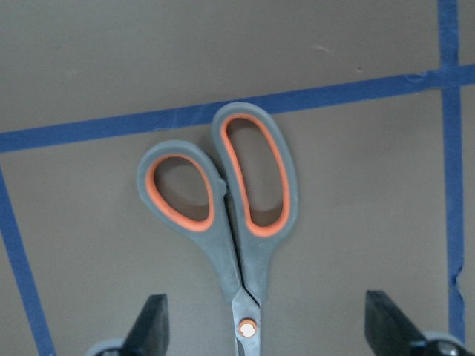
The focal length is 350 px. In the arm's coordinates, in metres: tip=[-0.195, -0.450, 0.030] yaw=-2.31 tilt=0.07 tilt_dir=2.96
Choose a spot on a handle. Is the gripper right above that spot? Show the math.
Handle: pixel (257, 241)
Spot straight below the gripper: (260, 281)
Offset right in the image ≈ -0.001 m
Offset up in the image ≈ 0.023 m
Image right, in the arm's axes = (cos(yaw), sin(yaw)) = (cos(-2.31), sin(-2.31)) = (-0.674, -0.739)
Image up, in the arm's axes = (-sin(yaw), cos(yaw)) = (0.739, -0.674)
Move = offset right · image right + offset up · image up = -0.001 · (-0.674, -0.739) + 0.023 · (0.739, -0.674) = (0.018, -0.015) m
New position = tip + move = (-0.195, -0.450) + (0.018, -0.015) = (-0.177, -0.465) m
Distance to move = √(0.018² + (-0.015)²) = 0.023 m
Lined up (within 0.02 m)? 0.023 ≥ 0.02, so no
